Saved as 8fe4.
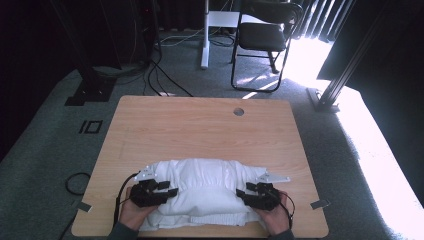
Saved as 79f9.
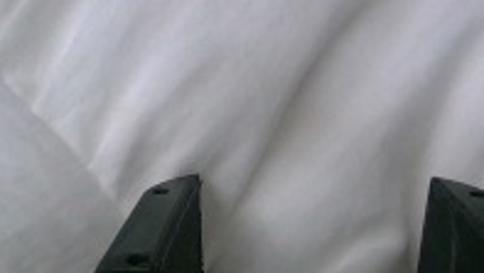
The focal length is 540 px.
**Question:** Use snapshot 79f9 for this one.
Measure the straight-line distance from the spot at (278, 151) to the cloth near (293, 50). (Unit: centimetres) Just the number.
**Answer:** 2.5

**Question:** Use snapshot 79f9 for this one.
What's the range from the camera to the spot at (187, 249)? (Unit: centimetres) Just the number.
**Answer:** 9.0

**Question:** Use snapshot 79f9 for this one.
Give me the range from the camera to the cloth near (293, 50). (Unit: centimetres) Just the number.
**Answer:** 13.1

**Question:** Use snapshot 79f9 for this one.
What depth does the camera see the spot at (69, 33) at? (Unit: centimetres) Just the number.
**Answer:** 15.3

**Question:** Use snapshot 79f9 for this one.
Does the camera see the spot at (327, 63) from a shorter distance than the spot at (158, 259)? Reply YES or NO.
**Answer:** NO

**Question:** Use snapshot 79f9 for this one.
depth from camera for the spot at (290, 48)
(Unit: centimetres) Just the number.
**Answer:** 13.2

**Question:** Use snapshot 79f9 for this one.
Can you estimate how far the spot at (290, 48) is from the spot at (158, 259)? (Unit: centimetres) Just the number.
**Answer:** 7.3

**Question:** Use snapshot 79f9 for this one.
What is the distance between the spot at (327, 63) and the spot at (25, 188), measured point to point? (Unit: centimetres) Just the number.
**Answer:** 7.9

